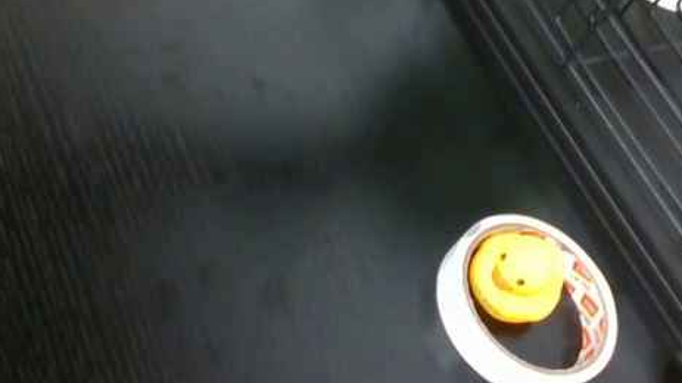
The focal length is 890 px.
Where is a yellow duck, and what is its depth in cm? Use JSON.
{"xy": [516, 267], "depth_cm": 43.5}
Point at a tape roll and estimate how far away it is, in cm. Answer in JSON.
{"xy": [526, 380], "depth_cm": 42.7}
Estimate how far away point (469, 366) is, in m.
0.43
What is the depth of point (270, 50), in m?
0.49
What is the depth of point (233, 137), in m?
0.45
